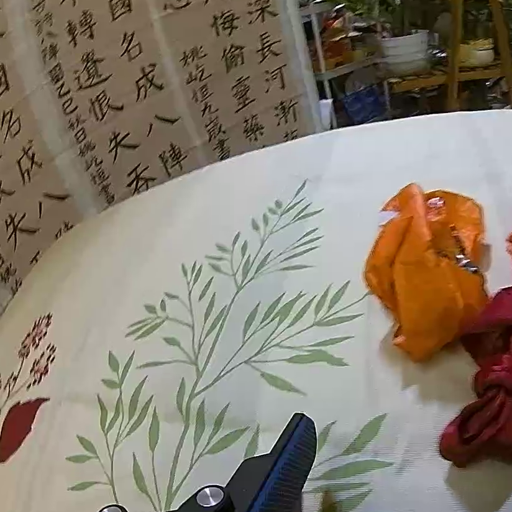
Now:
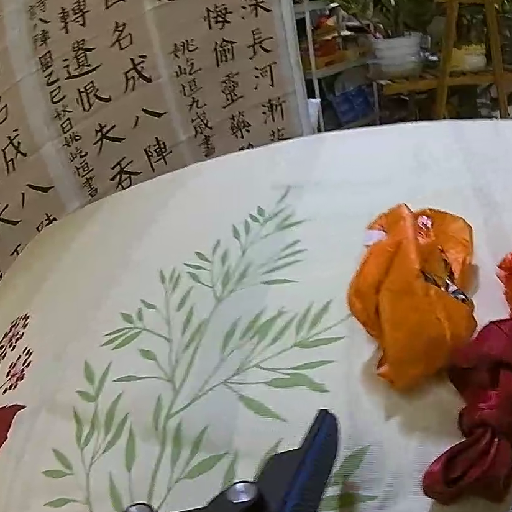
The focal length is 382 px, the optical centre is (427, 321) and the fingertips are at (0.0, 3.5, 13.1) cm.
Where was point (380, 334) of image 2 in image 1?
[395, 307]
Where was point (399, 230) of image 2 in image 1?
[410, 207]
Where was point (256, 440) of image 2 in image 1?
[277, 414]
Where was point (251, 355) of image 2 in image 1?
[272, 335]
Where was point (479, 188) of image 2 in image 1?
[490, 173]
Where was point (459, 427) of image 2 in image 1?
[473, 390]
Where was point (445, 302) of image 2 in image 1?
[456, 273]
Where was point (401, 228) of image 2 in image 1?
[411, 206]
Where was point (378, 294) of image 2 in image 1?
[392, 268]
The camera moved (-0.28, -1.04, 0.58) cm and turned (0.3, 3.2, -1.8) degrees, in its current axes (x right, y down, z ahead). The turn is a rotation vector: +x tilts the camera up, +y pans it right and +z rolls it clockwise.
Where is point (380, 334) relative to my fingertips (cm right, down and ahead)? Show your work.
Match in image 1: (395, 307)
Lens distortion: small
Without the rotation = (395, 307) rotated by (-0.3, -3.2, 1.8) degrees = (374, 308)
Disparity in y = 308 − 334 = -26 px
Pixels from centre = 308 − 321 = -13 px
Depth = (focal length × move down − pixels from centre × move ahead) ÷ disparity = (382 × (-1.04) − (-13) × 0.58) ÷ (-26) = (-397.28 − (-7.54)) ÷ (-26) = -389.74 ÷ (-26) = 15.0 cm
Right of the camera = (x − centre x) × depth ÷ focal length = (380 − 427) × 15.0 ÷ 382 = -1.8 cm
Down from the camera = (y − centre y) × depth ÷ focal length = (334 − 321) × 15.0 ÷ 382 = 0.5 cm
Offset = (right, down, depth) − fingertips = (-1.8, 0.5, 15.0) − (0.0, 3.5, 13.1) = (-1.8, -3.0, 1.9) cm
Would the fingertips close on that exact spot? no
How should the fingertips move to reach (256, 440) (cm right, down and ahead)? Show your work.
Match in image 1: (277, 414)
Lens distortion: too large to triangulate
Depth ≈ 13.6 cm
Right of the camera ≈ -6.8 cm
Down from the camera ≈ 4.7 cm
Offset = (right, down, depth) − fingertips = (-6.8, 4.7, 13.6) − (0.0, 3.5, 13.1) = (-6.8, 1.2, 0.5) cm
Would the fingertips close on that exact spot? no
